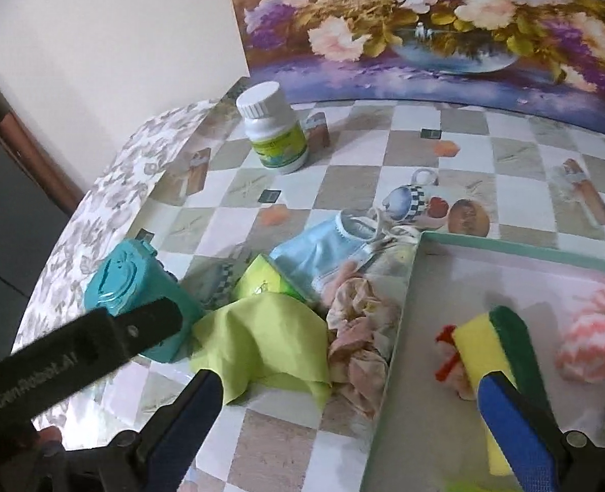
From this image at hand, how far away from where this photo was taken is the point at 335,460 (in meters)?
0.181

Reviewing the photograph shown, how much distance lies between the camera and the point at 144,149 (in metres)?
0.565

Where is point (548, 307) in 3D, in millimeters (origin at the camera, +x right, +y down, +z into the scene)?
(191, 44, 186)

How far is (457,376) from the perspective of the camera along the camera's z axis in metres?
0.164

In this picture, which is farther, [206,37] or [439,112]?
[206,37]

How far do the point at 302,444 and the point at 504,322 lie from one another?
0.532 feet

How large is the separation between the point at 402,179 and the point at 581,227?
19.3 cm

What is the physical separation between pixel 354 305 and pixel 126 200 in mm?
442

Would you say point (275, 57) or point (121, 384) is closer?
point (121, 384)

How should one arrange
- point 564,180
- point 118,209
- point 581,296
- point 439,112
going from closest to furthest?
1. point 581,296
2. point 564,180
3. point 439,112
4. point 118,209

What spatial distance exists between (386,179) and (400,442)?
247 mm

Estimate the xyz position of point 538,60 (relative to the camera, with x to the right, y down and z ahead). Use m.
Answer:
(0.286, -0.255, 0.263)

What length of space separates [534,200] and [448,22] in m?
0.251

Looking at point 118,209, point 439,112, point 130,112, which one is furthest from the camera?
point 130,112

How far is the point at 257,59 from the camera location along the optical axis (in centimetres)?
42.8

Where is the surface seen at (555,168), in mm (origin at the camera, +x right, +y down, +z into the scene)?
(273, -96, 255)

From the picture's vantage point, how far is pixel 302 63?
41.0 centimetres

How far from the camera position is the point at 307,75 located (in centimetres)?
42.1

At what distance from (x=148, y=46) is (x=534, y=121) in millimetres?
734

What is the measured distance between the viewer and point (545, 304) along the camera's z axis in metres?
0.188

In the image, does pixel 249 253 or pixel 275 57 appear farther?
pixel 275 57

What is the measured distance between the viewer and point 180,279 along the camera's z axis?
1.058 ft

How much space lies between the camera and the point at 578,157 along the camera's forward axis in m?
0.253
